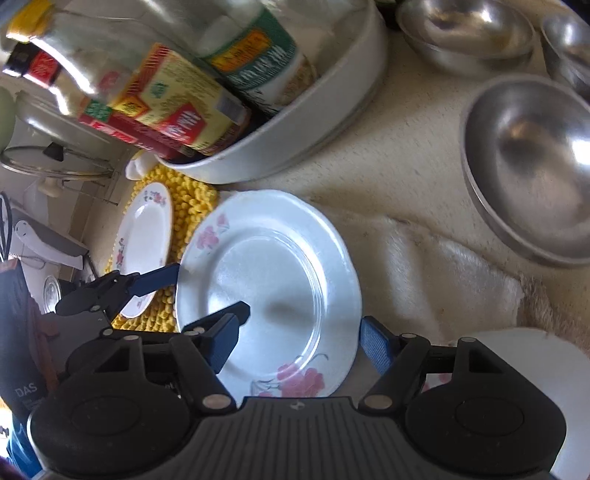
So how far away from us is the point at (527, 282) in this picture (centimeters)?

approx. 11.2cm

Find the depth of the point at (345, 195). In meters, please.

approx. 0.202m

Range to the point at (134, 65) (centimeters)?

approx. 11.6cm

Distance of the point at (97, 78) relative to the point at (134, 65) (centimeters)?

approx. 2.8cm

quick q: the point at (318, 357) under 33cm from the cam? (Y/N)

Y

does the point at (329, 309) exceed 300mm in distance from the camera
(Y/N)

N

